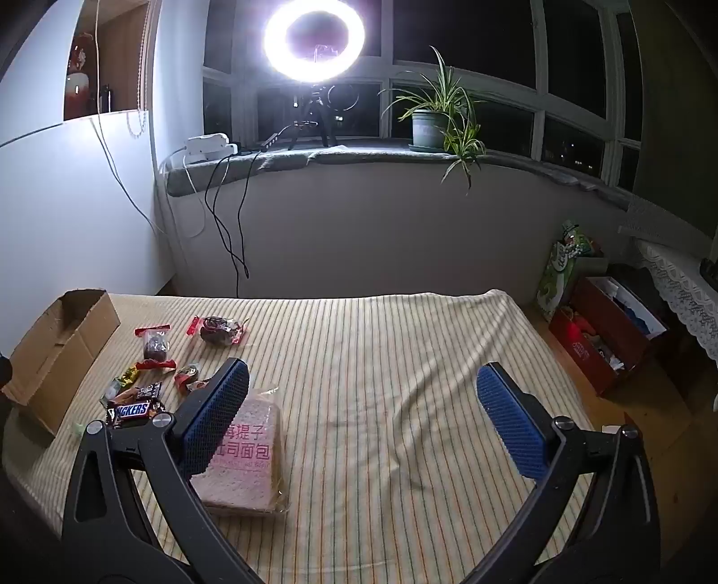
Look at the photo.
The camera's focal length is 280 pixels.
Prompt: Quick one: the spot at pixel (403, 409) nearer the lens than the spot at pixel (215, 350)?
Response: Yes.

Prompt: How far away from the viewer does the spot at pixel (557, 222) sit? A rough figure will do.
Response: 66 centimetres.

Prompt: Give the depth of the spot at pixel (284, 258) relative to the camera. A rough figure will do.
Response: 71 centimetres.

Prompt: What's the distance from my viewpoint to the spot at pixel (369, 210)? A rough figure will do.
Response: 65 centimetres.

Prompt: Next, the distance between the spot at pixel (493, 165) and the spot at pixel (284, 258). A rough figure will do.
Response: 59 centimetres.

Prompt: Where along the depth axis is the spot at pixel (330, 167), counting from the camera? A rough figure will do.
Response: 60 centimetres.

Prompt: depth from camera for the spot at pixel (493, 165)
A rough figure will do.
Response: 59 centimetres.

